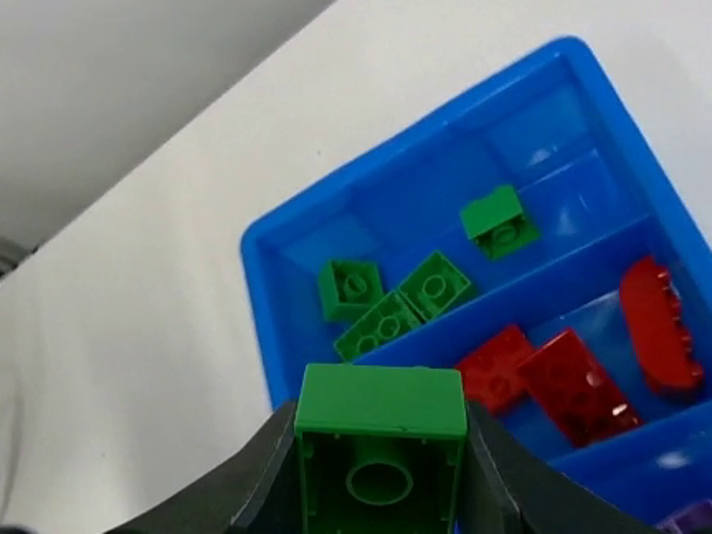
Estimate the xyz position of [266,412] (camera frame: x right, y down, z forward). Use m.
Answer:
(-0.057, 0.093, 0.413)

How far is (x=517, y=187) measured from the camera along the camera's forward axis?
373 millimetres

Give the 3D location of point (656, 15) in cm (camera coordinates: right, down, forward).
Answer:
(17.4, -14.5, 37.6)

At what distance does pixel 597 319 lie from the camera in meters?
0.323

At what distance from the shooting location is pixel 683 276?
25.2cm

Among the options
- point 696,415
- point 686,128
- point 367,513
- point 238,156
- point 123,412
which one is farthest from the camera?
point 238,156

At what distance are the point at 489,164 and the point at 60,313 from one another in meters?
0.398

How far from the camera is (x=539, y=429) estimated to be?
0.317 metres

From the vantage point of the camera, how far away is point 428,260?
0.363 metres

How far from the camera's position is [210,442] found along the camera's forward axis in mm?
427

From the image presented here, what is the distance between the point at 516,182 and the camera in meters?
0.369

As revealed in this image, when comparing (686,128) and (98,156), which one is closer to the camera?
(686,128)

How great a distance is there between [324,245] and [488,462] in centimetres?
28.0

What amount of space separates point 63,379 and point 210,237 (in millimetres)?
171

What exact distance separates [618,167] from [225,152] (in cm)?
32.3

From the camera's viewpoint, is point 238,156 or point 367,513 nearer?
point 367,513

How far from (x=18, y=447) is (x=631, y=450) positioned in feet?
1.557

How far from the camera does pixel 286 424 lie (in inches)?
4.90

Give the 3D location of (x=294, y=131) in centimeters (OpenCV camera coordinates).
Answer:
(-4.5, -10.0, 49.9)

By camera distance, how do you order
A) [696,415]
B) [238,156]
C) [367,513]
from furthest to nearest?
[238,156] → [696,415] → [367,513]

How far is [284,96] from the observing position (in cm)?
51.9

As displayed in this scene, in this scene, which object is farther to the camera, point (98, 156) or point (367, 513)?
point (98, 156)

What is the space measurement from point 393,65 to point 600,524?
1.425ft
